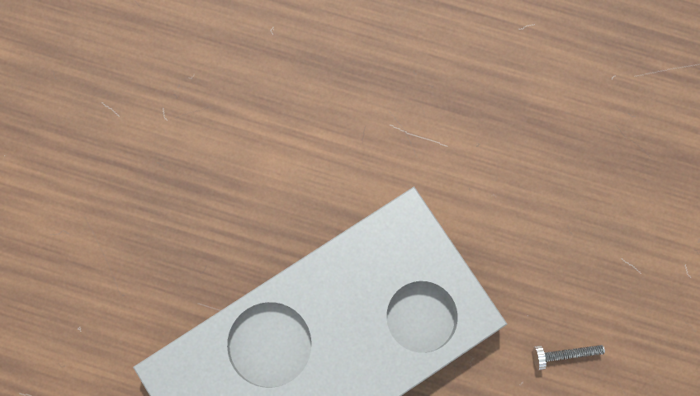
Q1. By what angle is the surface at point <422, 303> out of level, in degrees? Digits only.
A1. 0

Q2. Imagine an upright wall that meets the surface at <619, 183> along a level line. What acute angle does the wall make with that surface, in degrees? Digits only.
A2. 90

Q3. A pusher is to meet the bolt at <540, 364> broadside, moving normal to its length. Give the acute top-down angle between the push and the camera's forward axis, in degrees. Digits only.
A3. 7

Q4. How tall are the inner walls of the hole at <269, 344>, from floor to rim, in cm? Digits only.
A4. 0.7

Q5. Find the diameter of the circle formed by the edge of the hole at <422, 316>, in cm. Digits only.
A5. 2.8

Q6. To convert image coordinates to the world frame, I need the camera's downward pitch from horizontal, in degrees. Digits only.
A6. 79

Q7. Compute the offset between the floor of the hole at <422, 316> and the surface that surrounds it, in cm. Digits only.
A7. 1.0

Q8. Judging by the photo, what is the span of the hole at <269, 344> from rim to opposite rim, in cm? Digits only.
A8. 3.3

